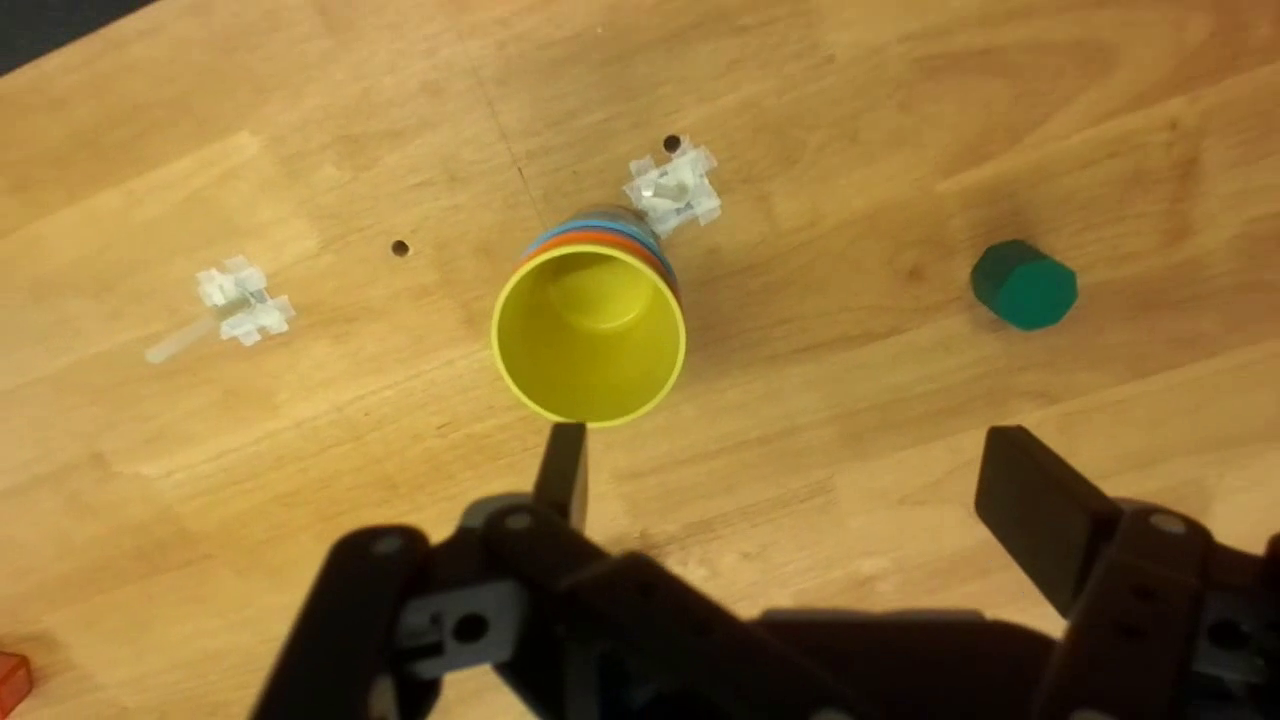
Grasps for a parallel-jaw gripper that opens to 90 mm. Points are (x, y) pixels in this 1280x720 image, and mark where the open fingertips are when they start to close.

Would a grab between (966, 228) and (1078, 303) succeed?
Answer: Yes

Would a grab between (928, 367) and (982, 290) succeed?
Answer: No

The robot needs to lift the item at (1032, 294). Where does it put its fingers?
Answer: [[974, 322], [1052, 232]]

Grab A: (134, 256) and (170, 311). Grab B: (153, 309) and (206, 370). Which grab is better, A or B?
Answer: B

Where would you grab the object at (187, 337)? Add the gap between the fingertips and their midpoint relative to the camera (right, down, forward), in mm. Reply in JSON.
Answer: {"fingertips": [[162, 312], [200, 362]], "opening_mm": 29, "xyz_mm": [-225, -13, 358]}

